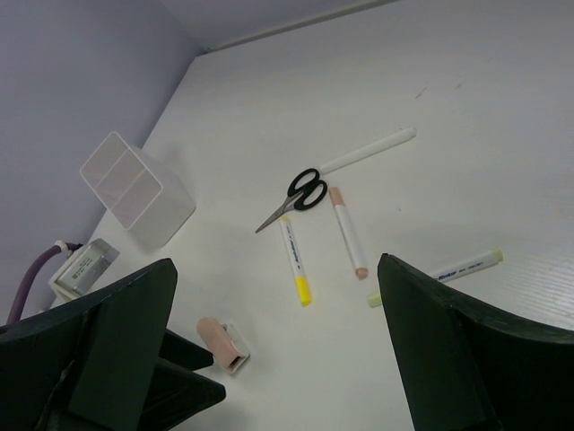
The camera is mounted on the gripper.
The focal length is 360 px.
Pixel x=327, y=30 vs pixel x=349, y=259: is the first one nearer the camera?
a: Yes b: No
b
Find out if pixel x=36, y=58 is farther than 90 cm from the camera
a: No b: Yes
a
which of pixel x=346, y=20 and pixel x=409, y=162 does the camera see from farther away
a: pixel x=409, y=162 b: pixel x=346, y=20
b
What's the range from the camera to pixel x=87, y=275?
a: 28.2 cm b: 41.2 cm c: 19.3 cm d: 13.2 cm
a
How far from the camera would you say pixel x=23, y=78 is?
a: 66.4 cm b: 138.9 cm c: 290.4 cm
a
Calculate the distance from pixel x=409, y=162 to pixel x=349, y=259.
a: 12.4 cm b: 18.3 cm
a
